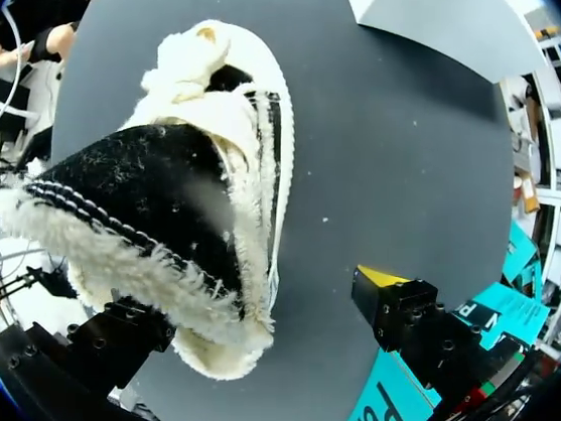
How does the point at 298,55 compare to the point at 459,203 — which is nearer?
the point at 298,55

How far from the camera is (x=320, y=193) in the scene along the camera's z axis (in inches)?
6.43

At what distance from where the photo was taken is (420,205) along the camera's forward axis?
176 mm

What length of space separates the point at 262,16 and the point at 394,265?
266mm

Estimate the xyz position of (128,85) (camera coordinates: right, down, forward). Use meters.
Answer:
(-0.138, -0.111, 0.131)

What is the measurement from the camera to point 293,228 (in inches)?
6.50

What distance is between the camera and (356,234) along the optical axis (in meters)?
0.17

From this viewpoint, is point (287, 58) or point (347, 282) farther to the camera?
point (347, 282)

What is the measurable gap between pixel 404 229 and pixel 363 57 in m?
0.17

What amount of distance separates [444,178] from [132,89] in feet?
1.04

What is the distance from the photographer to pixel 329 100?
0.501 feet

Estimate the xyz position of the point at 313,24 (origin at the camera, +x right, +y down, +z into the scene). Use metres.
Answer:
(0.032, -0.170, 0.139)

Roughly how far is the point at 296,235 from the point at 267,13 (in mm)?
203

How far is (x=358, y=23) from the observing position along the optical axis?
0.14 m

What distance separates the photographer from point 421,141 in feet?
0.55

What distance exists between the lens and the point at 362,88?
0.503ft

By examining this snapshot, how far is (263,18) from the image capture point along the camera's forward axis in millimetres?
134

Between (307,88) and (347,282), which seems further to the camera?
(347,282)

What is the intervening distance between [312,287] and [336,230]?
0.05 metres

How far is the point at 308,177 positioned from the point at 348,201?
3.9 cm

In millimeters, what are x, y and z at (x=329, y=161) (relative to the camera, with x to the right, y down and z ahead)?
(38, -38, 160)
